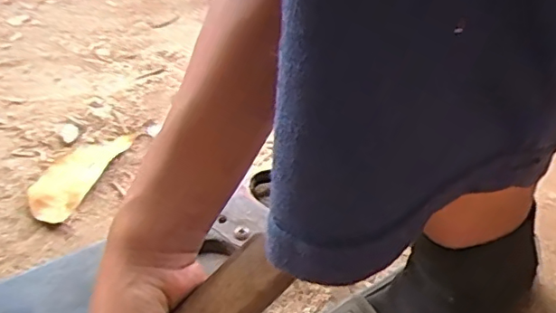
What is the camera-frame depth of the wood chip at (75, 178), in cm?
46.6
